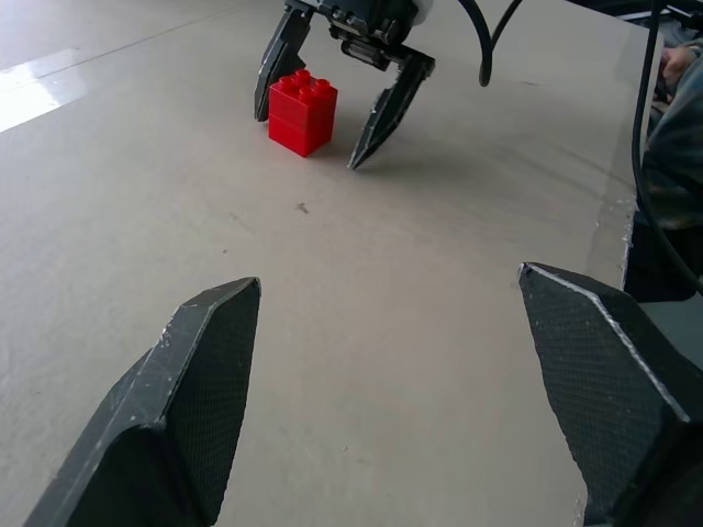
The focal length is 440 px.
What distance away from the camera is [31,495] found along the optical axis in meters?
0.139

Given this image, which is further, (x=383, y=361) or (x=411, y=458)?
(x=383, y=361)

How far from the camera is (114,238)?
0.708 feet

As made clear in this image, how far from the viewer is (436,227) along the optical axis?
25.2 cm

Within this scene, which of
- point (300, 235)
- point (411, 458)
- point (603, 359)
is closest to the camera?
point (603, 359)

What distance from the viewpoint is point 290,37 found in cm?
28.2

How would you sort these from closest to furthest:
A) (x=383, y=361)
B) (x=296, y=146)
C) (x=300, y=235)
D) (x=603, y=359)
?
1. (x=603, y=359)
2. (x=383, y=361)
3. (x=300, y=235)
4. (x=296, y=146)

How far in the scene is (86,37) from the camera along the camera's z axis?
1.147 feet

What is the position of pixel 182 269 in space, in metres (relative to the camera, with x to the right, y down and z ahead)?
(-0.081, 0.002, 0.208)

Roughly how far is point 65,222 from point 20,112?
0.382ft

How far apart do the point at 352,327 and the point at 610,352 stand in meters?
0.138

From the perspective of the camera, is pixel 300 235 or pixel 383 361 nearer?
pixel 383 361

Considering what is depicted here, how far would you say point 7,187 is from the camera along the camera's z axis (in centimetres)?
22.9

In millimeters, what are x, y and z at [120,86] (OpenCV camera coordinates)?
(-168, -130, 310)

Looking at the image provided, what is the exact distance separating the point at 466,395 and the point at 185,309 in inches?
5.52

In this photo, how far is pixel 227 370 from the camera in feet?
0.258

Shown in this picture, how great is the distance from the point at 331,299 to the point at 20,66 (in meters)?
0.301

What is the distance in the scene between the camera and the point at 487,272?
233 millimetres

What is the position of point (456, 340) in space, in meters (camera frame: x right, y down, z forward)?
(0.048, 0.035, 0.201)

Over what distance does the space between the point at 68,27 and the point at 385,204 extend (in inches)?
12.52

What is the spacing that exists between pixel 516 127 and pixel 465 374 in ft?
0.764

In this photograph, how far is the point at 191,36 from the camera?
0.374m

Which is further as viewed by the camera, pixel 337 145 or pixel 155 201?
pixel 337 145
